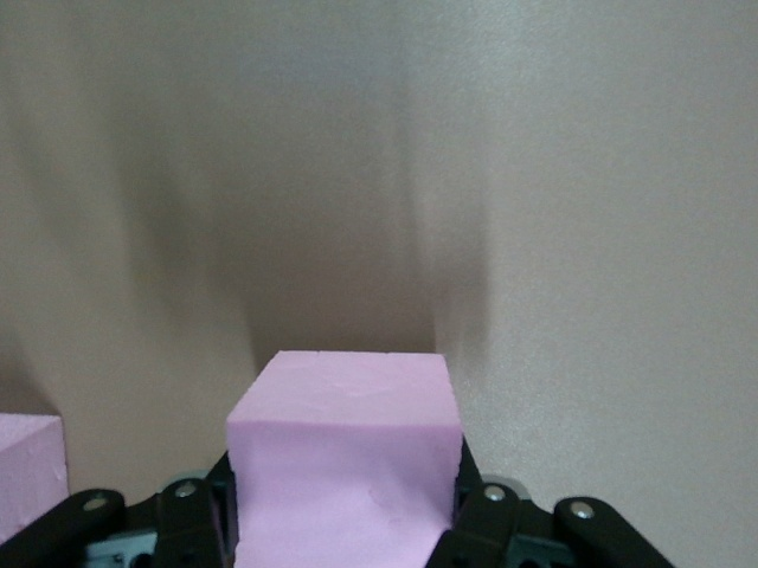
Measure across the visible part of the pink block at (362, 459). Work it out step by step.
True size: about 6.0 cm
Edges: (231, 459), (458, 459)
Size in the image = 458 - 231 = 227 px
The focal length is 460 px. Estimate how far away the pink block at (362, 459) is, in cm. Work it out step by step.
Depth = focal length * true size / size in the image = 460 * 6.0 / 227 = 12.2 cm
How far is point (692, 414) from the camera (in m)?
0.182
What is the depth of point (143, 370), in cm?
19.9
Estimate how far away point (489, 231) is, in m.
0.179
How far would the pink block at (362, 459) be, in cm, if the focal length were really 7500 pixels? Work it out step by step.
Depth = focal length * true size / size in the image = 7500 * 6.0 / 227 = 198.2 cm
